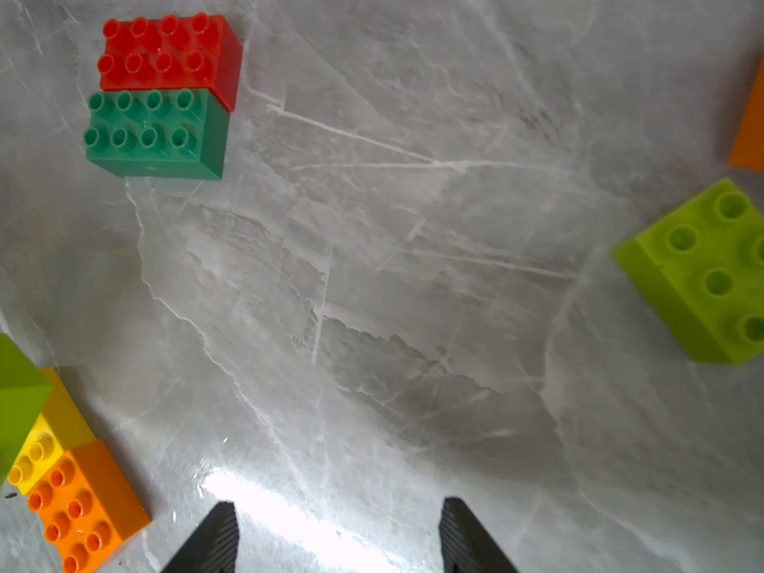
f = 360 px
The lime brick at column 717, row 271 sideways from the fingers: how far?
Should be 121 millimeters to the right.
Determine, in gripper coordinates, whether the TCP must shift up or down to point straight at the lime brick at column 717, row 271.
For pointing at the lime brick at column 717, row 271, the required vertical shift in the gripper's own frame is up.
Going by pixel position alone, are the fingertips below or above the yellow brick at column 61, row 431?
The fingertips appear below the yellow brick at column 61, row 431 in the 2D image.
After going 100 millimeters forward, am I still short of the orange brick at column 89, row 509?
no
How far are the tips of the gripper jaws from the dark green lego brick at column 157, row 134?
166 millimeters away.
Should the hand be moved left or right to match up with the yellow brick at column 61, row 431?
Looks like left.
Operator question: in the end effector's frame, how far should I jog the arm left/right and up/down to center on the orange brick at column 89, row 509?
The gripper should go 111 millimeters to the left and 59 millimeters down.
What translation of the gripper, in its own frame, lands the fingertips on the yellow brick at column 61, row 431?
The fingertips will meet the yellow brick at column 61, row 431 after a gripper-frame move of 133 millimeters to the left, 37 millimeters down and 70 millimeters forward.
